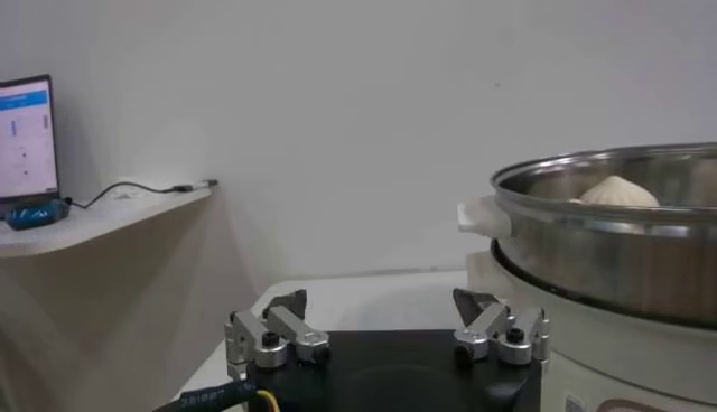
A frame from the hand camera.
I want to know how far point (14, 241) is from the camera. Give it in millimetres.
It's roughly 442 mm from the lens.
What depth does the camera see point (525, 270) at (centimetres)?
I'd say 30.5 cm.
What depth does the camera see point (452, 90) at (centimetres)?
It's 62.5 cm away.
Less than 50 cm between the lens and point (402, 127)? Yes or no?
No.
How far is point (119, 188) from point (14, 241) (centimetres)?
It comes to 33.9 cm.
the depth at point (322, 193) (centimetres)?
Depth: 70.4 cm.
